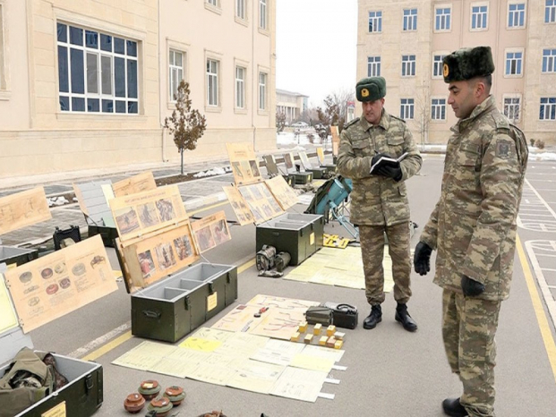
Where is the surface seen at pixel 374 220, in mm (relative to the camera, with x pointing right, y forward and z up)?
(915, 5509, -114)

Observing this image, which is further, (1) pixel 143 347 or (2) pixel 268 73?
(2) pixel 268 73

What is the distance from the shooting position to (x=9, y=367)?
3.92 meters

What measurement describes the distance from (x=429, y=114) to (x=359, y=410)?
52716 millimetres

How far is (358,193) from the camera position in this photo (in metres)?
5.63

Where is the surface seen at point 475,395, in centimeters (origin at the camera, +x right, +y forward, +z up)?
(125, 368, -118)

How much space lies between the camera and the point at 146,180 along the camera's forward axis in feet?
29.1

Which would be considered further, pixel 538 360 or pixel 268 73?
pixel 268 73

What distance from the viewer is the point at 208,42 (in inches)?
1078

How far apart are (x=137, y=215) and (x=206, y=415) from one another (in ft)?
9.49

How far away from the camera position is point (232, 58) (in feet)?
98.5

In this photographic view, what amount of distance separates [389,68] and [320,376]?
53728 mm

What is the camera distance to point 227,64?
29578 mm

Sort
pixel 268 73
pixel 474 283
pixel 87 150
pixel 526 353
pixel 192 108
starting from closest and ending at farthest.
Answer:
pixel 474 283 < pixel 526 353 < pixel 87 150 < pixel 192 108 < pixel 268 73

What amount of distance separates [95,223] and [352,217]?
17.1 ft

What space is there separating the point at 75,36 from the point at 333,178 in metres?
12.8

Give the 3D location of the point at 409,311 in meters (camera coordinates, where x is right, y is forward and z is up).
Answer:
(1.44, 6.37, -1.13)

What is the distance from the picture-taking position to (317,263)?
8.40 meters

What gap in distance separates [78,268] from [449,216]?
317 cm

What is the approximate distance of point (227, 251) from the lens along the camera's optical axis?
9.33 m

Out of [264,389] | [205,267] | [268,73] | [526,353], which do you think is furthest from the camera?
[268,73]

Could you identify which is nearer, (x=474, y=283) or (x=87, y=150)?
(x=474, y=283)

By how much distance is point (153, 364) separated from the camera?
15.9ft
